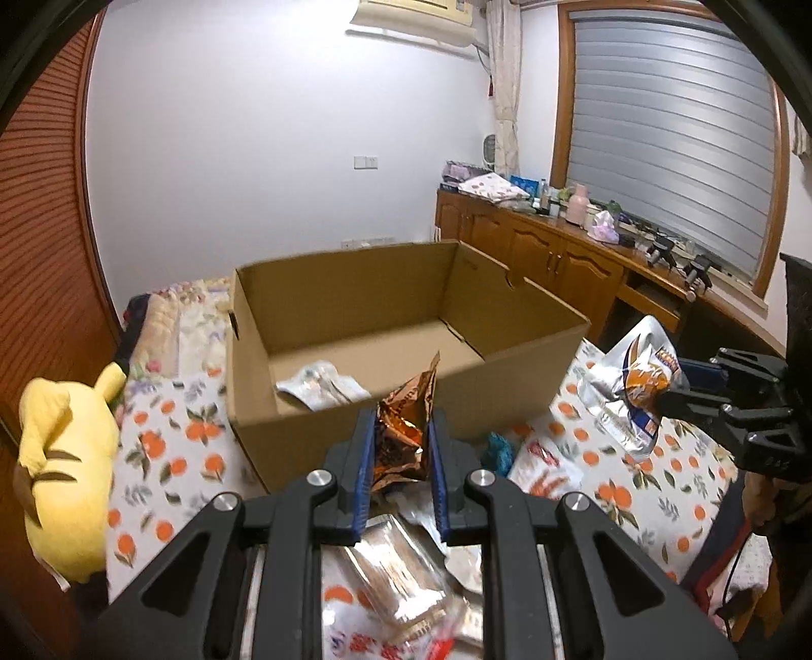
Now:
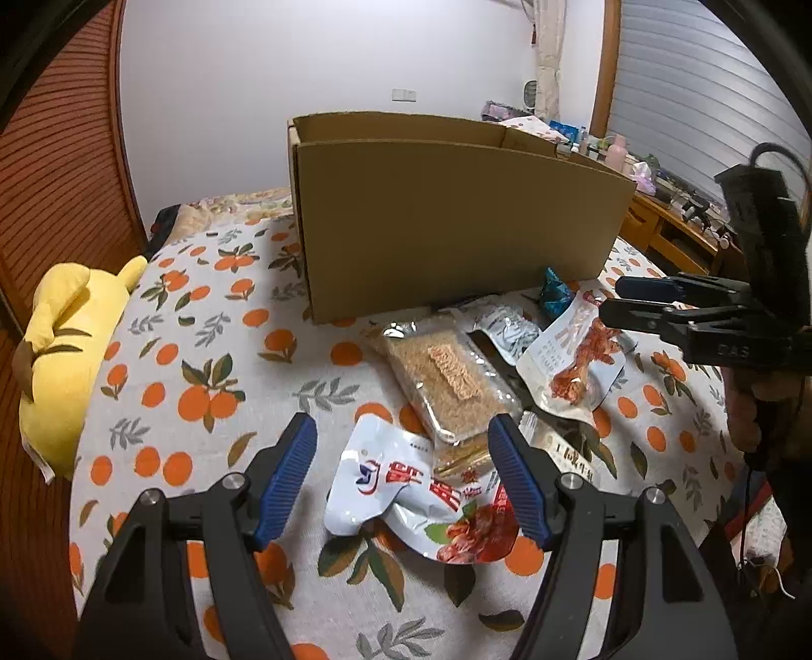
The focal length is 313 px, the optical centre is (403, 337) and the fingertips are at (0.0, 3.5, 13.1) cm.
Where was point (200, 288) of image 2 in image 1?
[178, 461]
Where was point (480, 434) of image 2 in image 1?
[418, 615]
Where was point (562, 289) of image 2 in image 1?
[503, 454]
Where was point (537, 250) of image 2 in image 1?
[482, 409]
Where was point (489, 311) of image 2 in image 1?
[429, 499]
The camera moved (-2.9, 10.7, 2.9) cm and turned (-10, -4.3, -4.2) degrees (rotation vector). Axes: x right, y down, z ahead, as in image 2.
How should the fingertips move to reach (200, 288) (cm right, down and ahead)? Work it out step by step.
Same point in image 1: (178, 461)
Lens distortion: too large to triangulate
Estimated depth: about 23.6 cm
Right of the camera: about -18.3 cm
Down from the camera: about -4.4 cm
From the fingertips = (right, down, depth) - fingertips = (-18.3, -4.4, 23.6) - (0.0, 3.5, 13.1) = (-18.3, -7.9, 10.5) cm
Between the fingers? no
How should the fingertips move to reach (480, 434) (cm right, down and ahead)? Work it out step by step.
Same point in image 1: (418, 615)
Lens distortion: too large to triangulate
Estimated depth: about 14.0 cm
Right of the camera: about 3.6 cm
Down from the camera: about 4.6 cm
From the fingertips = (right, down, depth) - fingertips = (3.6, 4.6, 14.0) - (0.0, 3.5, 13.1) = (3.6, 1.1, 0.9) cm
Between the fingers? maybe
